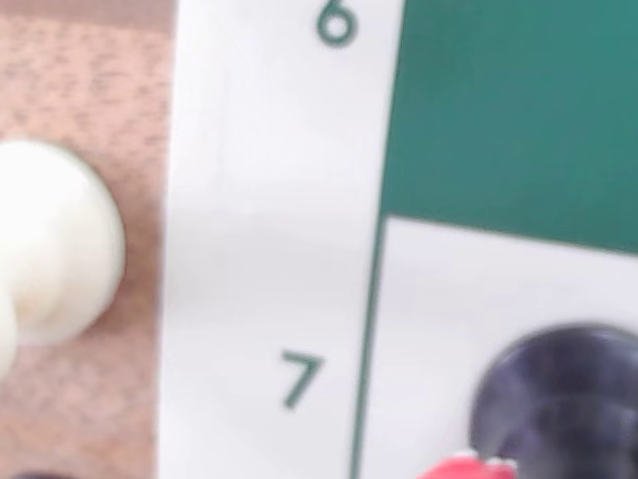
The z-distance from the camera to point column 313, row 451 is 134 mm.
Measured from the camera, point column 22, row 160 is 127 mm away.
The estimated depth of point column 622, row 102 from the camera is 116 mm.
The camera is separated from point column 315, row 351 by 131 mm.
